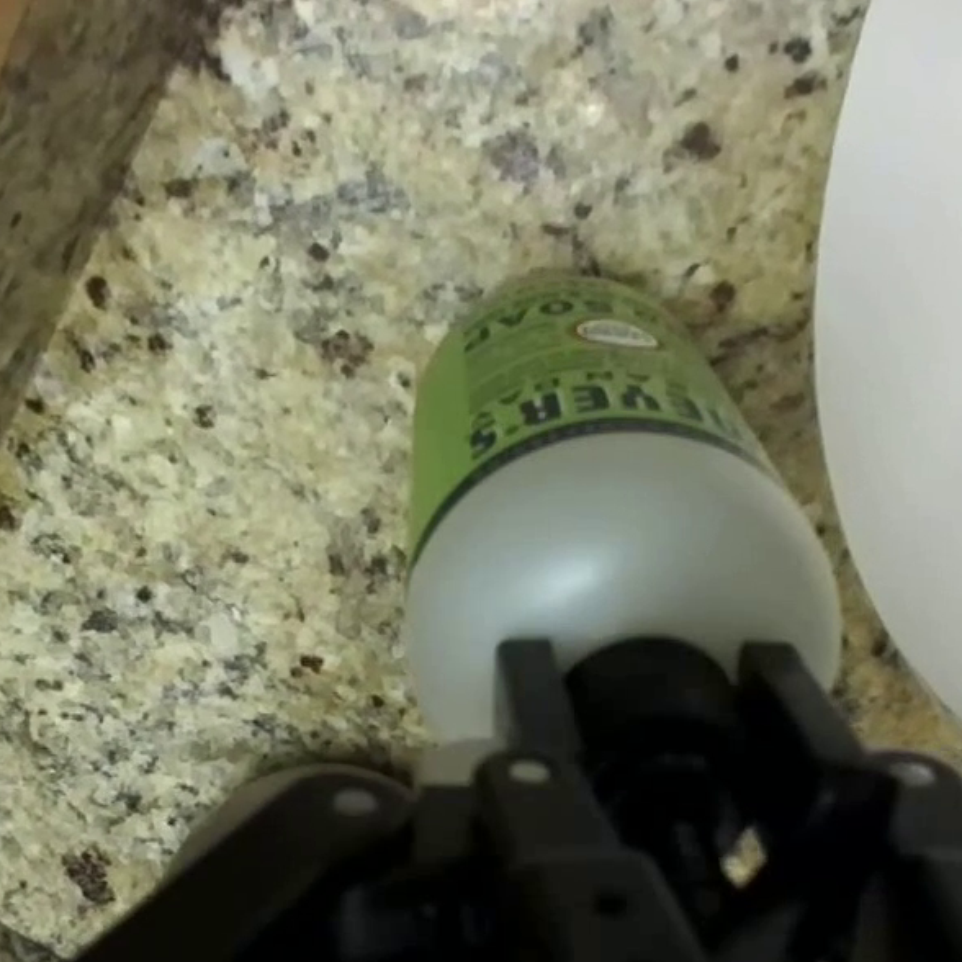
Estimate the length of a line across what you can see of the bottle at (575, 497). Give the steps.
Real size ~ 5.8 cm
Edges: (408, 523), (775, 468)
Size in the image = sqrt((775 - 408)**2 + (523 - 468)**2) = 371 px
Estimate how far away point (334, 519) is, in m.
0.314
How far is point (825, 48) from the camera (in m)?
0.252
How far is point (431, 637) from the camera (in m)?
0.182
